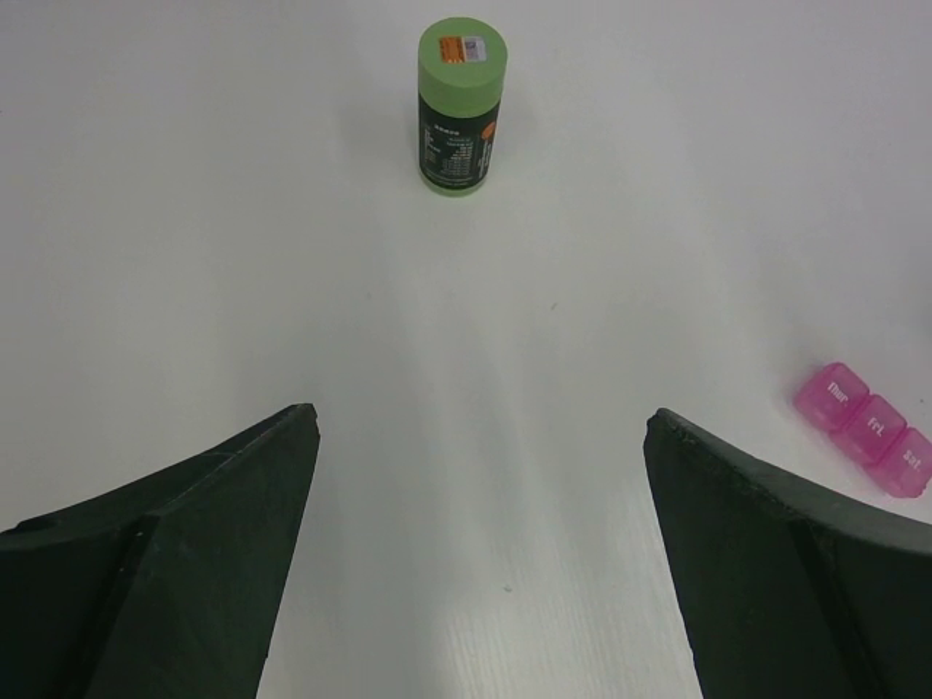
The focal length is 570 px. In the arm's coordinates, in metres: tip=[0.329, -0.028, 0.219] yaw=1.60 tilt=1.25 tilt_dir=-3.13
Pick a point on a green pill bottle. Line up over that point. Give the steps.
Green pill bottle: at (460, 54)
Where the gripper would land: (455, 506)
Error right in the image ~ -0.004 m
Error up in the image ~ 0.223 m
Image right, in the arm's axes = (cos(yaw), sin(yaw)) = (cos(1.60), sin(1.60)) = (-0.029, 1.000)
Image up, in the arm's axes = (-sin(yaw), cos(yaw)) = (-1.000, -0.029)
Move = error right * image right + error up * image up = -0.004 * (-0.029, 1.000) + 0.223 * (-1.000, -0.029) = (-0.223, -0.010) m
New position = tip + move = (0.329, -0.028) + (-0.223, -0.010) = (0.106, -0.038) m
Distance to move = sqrt((-0.223)**2 + (-0.010)**2) = 0.223 m
Lined up before the move (within 0.02 m)? 0.223 >= 0.02, so no
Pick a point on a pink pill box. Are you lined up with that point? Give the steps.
Pink pill box: at (859, 421)
Where the gripper would land: (455, 506)
Error right in the image ~ 0.248 m
Error up in the image ~ 0.052 m
Image right, in the arm's axes = (cos(yaw), sin(yaw)) = (cos(1.60), sin(1.60)) = (-0.029, 1.000)
Image up, in the arm's axes = (-sin(yaw), cos(yaw)) = (-1.000, -0.029)
Move = error right * image right + error up * image up = 0.248 * (-0.029, 1.000) + 0.052 * (-1.000, -0.029) = (-0.059, 0.246) m
New position = tip + move = (0.329, -0.028) + (-0.059, 0.246) = (0.270, 0.218) m
Distance to move = sqrt((-0.059)**2 + 0.246**2) = 0.253 m
Lined up (within 0.02 m)? 0.253 >= 0.02, so no
